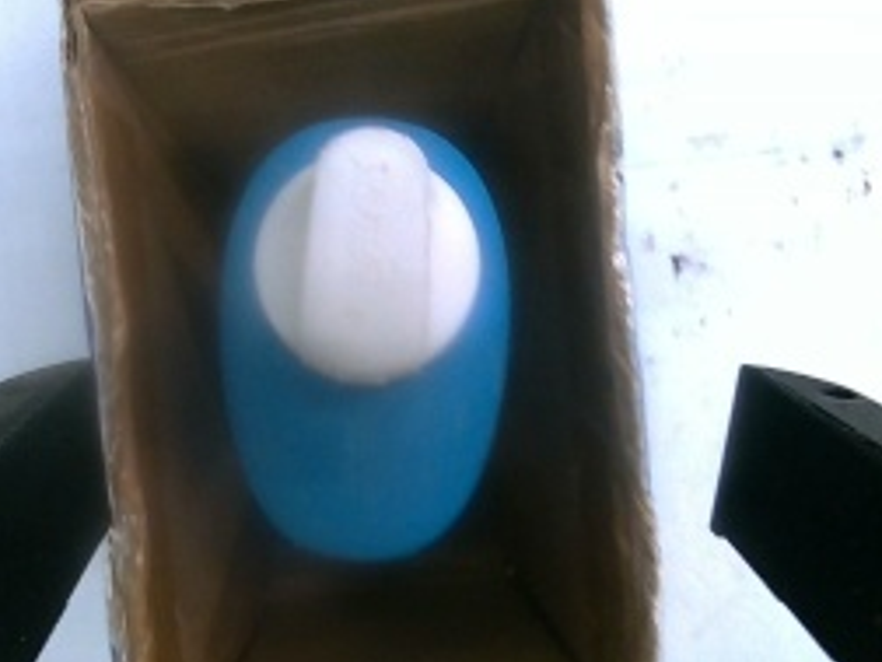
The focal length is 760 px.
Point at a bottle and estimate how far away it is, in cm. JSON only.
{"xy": [365, 338], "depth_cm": 10.4}
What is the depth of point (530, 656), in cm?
17.5
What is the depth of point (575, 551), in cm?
16.3
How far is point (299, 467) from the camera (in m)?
0.130
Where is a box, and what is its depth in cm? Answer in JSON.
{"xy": [596, 390], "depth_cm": 14.2}
